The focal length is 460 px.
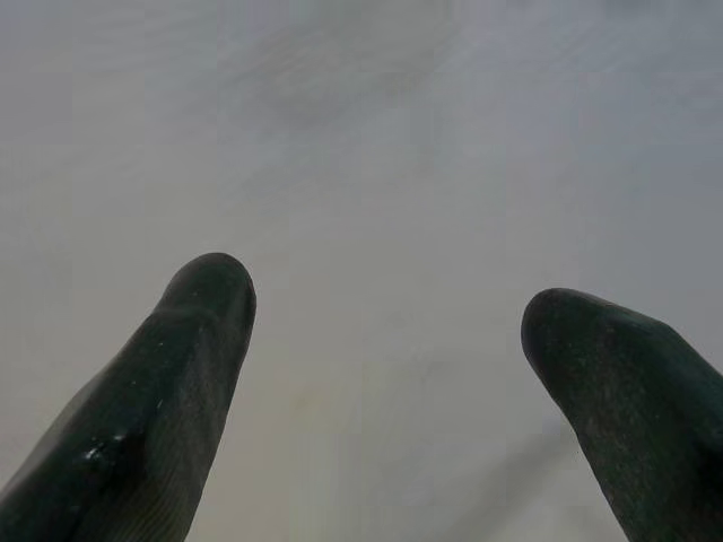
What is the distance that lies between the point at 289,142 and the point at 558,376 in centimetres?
14.6

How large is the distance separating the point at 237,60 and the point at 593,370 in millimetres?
163

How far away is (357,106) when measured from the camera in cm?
18.6

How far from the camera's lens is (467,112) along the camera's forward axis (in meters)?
0.19

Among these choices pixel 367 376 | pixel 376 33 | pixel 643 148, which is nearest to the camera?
pixel 376 33

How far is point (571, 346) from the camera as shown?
0.09 m

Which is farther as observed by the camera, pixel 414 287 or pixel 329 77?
pixel 414 287

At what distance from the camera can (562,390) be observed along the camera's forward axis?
8.9 centimetres

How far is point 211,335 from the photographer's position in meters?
0.07

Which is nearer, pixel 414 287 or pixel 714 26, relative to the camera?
pixel 714 26

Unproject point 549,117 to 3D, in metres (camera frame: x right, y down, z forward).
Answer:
(0.079, -0.064, 0.191)

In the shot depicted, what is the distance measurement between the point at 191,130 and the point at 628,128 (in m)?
0.19

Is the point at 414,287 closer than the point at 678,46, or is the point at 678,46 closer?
the point at 678,46

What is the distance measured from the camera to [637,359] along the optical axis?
0.225 ft

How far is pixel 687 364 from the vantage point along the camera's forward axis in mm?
65

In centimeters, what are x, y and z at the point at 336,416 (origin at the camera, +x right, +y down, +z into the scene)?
(-1.7, 9.5, 29.4)

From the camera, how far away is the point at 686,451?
59 mm

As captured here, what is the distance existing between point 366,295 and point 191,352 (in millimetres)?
175

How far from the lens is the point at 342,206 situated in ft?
0.69

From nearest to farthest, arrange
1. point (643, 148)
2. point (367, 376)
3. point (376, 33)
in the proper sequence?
point (376, 33), point (643, 148), point (367, 376)

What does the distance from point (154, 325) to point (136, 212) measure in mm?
159

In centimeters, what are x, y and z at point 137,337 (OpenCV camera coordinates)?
(-3.4, 1.0, 6.9)

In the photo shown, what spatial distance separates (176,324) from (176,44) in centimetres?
14.2
